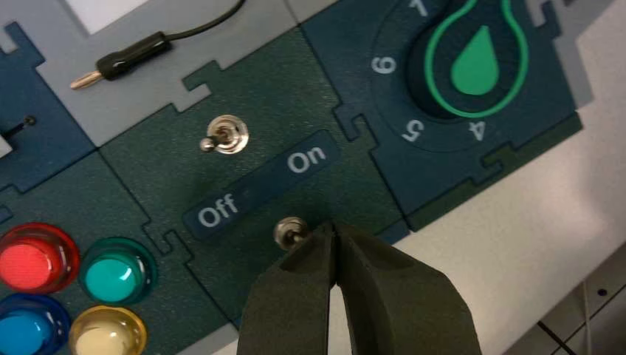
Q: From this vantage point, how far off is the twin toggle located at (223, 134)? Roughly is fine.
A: approx. 0.13 metres
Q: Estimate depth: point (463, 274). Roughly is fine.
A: approx. 0.26 metres
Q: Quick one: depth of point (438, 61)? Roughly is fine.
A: approx. 0.12 metres
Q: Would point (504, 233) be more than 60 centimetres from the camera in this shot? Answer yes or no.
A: no
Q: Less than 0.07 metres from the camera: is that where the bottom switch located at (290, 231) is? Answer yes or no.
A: no
